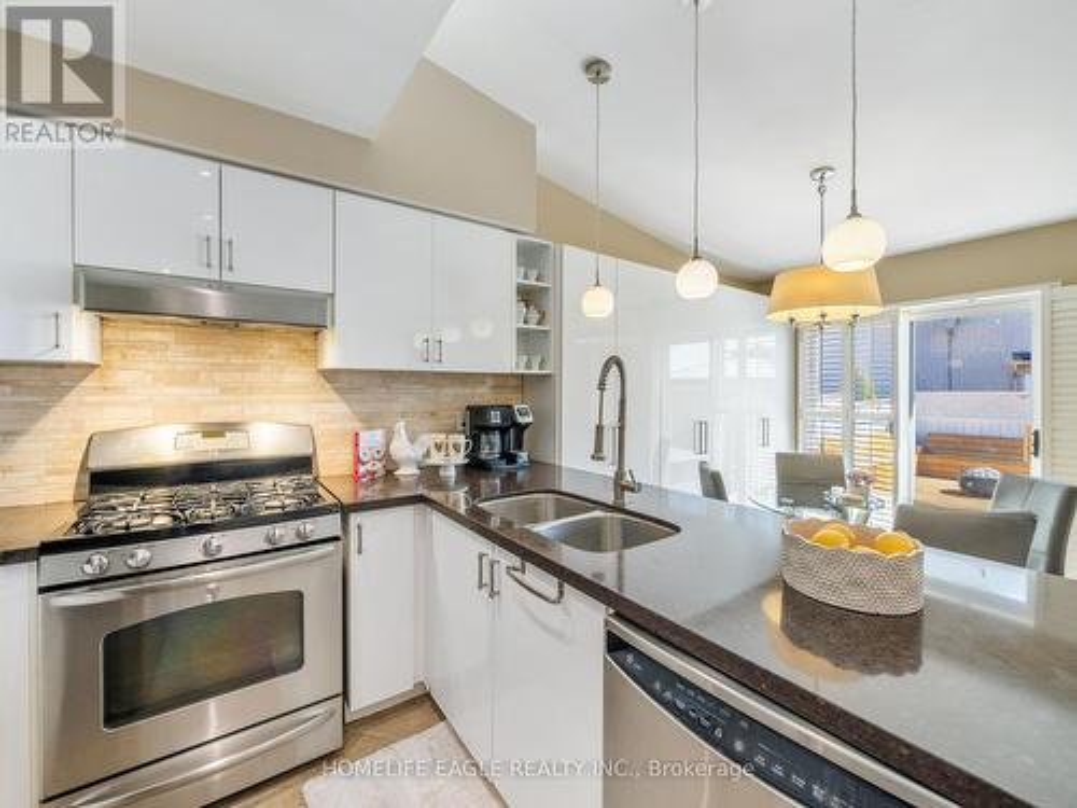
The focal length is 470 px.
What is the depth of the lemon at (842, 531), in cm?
101.8
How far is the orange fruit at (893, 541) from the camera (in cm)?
93.8
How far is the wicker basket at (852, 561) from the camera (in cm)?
85.8
